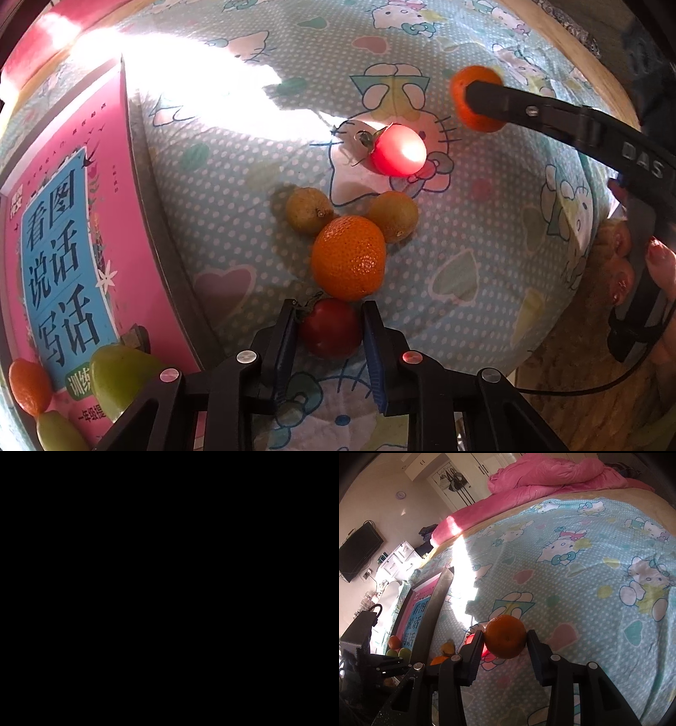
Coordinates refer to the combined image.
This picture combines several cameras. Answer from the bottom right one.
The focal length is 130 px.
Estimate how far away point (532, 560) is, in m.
0.216
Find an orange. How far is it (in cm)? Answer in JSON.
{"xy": [505, 636], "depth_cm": 10.2}
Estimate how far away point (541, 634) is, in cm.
13.4
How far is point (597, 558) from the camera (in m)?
0.149
